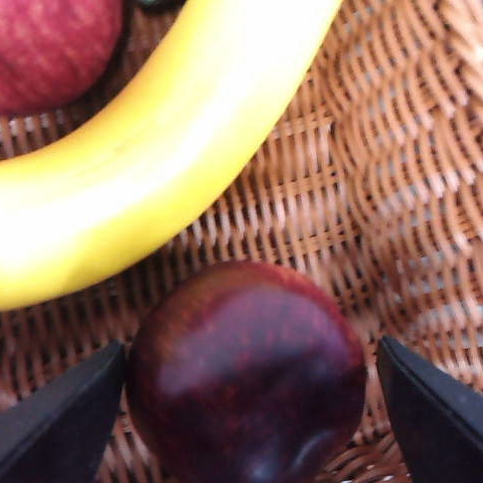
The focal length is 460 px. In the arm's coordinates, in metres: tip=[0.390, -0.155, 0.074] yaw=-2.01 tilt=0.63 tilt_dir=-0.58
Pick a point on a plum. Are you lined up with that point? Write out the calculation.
Plum: pixel (246, 372)
Spot straight below the gripper: (256, 351)
Gap right in the image ≈ -0.005 m
Gap up in the image ≈ -0.006 m
Image right, in the arm's axes = (cos(yaw), sin(yaw)) = (cos(-2.01), sin(-2.01)) = (-0.425, -0.905)
Image up, in the arm's axes = (-sin(yaw), cos(yaw)) = (0.905, -0.425)
Move = gap right × image right + gap up × image up = -0.005 × (-0.425, -0.905) + (-0.006) × (0.905, -0.425) = (-0.003, 0.007) m
New position = tip + move = (0.390, -0.155) + (-0.003, 0.007) = (0.387, -0.148) m
Distance to move = √((-0.003)² + 0.007²) = 0.008 m
Lined up (within 0.02 m)? 0.008 < 0.02, so yes
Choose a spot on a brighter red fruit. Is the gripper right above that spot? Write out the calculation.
Brighter red fruit: pixel (14, 45)
Spot straight below the gripper: (256, 351)
Gap right in the image ≈ -0.062 m
Gap up in the image ≈ 0.074 m
Image right, in the arm's axes = (cos(yaw), sin(yaw)) = (cos(-2.01), sin(-2.01)) = (-0.425, -0.905)
Image up, in the arm's axes = (-sin(yaw), cos(yaw)) = (0.905, -0.425)
Move = gap right × image right + gap up × image up = -0.062 × (-0.425, -0.905) + 0.074 × (0.905, -0.425) = (0.093, 0.025) m
New position = tip + move = (0.390, -0.155) + (0.093, 0.025) = (0.483, -0.130) m
Distance to move = √(0.093² + 0.025²) = 0.096 m
Lined up (within 0.02 m)? 0.096 ≥ 0.02, so no
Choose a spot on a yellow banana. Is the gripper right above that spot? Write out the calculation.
Yellow banana: pixel (125, 171)
Spot straight below the gripper: (256, 351)
Gap right in the image ≈ -0.036 m
Gap up in the image ≈ 0.046 m
Image right, in the arm's axes = (cos(yaw), sin(yaw)) = (cos(-2.01), sin(-2.01)) = (-0.425, -0.905)
Image up, in the arm's axes = (-sin(yaw), cos(yaw)) = (0.905, -0.425)
Move = gap right × image right + gap up × image up = -0.036 × (-0.425, -0.905) + 0.046 × (0.905, -0.425) = (0.057, 0.013) m
New position = tip + move = (0.390, -0.155) + (0.057, 0.013) = (0.447, -0.142) m
Distance to move = √(0.057² + 0.013²) = 0.058 m
Lined up (within 0.02 m)? 0.058 ≥ 0.02, so no
